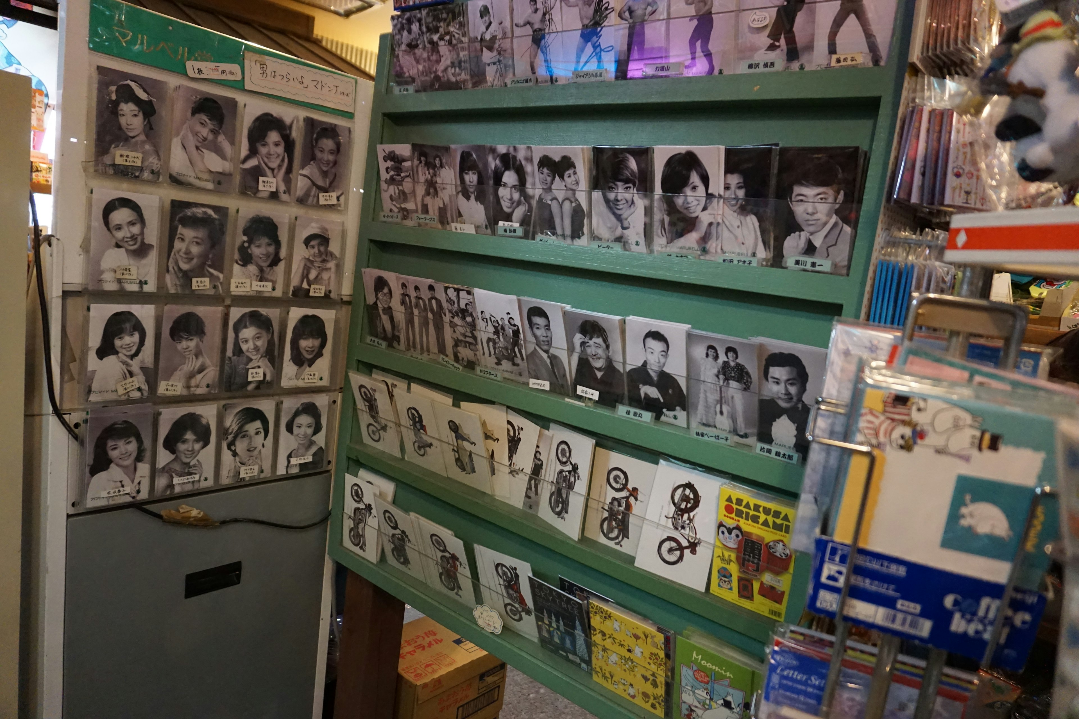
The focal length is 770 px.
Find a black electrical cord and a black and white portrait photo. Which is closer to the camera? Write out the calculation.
Black electrical cord: at (45, 323), depth ≈ 97.7 cm
Black and white portrait photo: at (819, 203), depth ≈ 76.4 cm
Depths: 76.4 < 97.7
Closer to the camera: black and white portrait photo
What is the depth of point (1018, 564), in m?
0.453
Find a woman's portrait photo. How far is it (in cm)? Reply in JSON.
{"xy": [128, 125], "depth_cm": 99.3}
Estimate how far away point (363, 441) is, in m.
1.261
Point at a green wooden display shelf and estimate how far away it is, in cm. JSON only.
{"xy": [597, 420], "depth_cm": 93.0}
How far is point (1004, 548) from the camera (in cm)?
45.5
